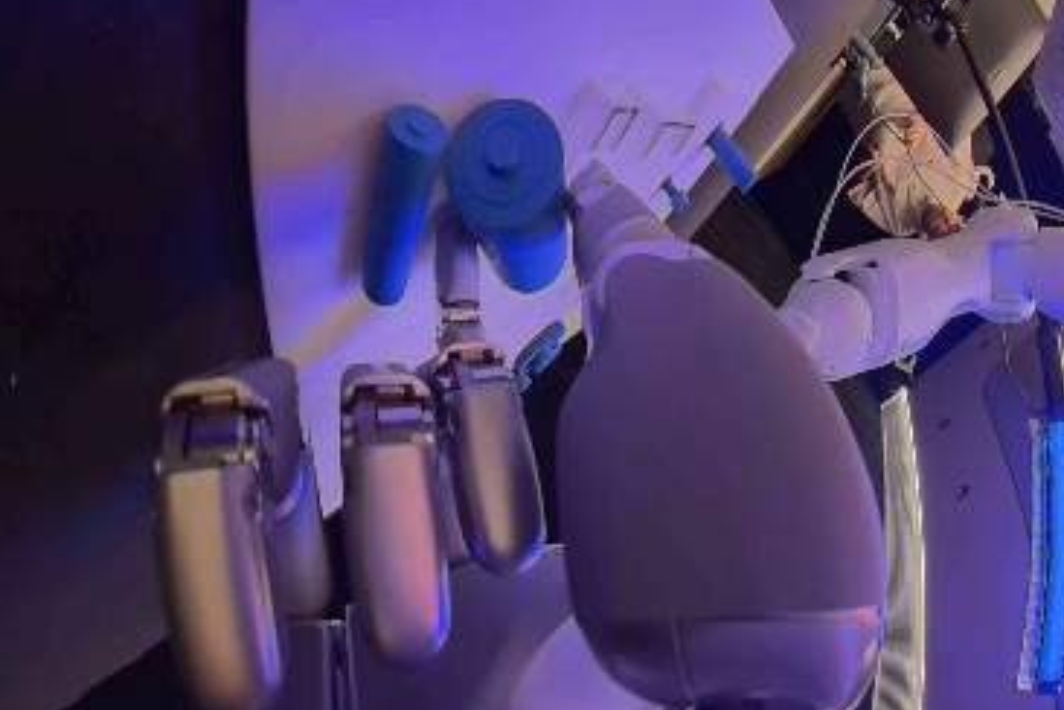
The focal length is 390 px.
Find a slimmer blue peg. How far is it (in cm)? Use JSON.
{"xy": [405, 196], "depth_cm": 8.7}
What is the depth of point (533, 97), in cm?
11.7
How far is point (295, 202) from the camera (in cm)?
8.2
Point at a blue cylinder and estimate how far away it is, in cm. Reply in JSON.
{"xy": [516, 190], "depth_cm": 10.8}
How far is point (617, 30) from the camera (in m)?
0.12
